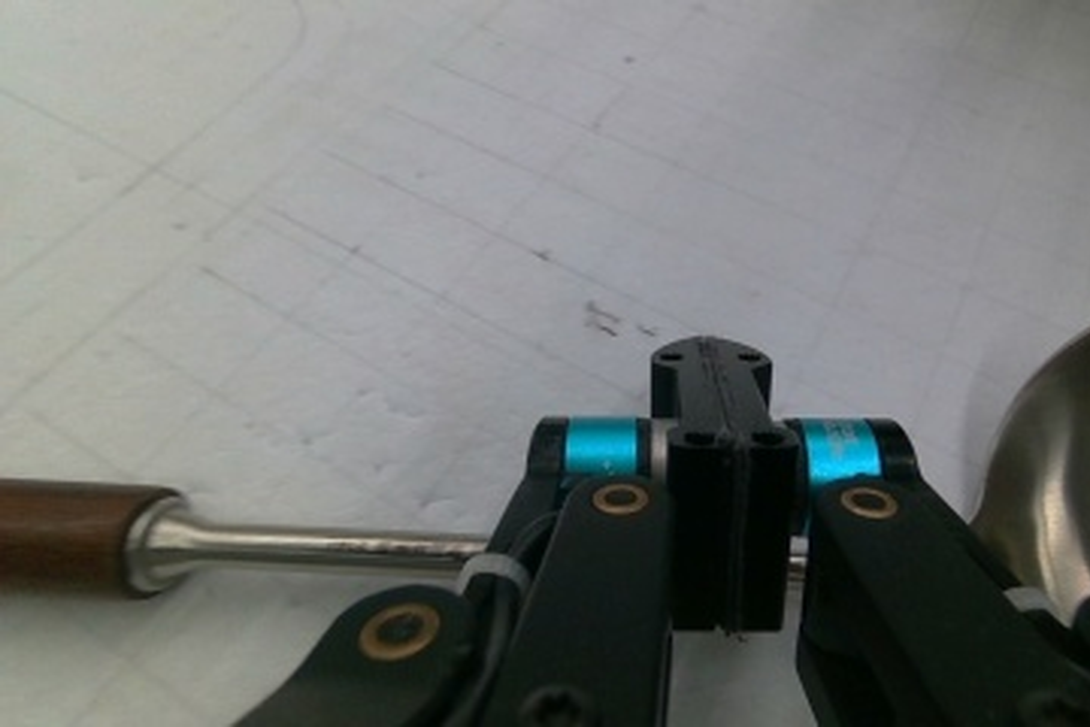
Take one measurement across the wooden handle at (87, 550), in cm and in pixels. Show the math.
True size ≈ 1.6 cm
Edge pixels: (86, 591), (89, 485)
Apparent size = √((89 − 86)² + (591 − 485)²) = 106 px
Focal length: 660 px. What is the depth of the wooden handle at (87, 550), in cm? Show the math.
Distance from the camera = focal length × true size / apparent size = 660 × 1.6 / 106 = 10.0 cm
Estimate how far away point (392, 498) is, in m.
0.115
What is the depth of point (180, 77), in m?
0.168
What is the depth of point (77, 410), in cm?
12.1
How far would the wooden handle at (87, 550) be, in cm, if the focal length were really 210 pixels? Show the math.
Distance from the camera = focal length × true size / apparent size = 210 × 1.6 / 106 = 3.2 cm
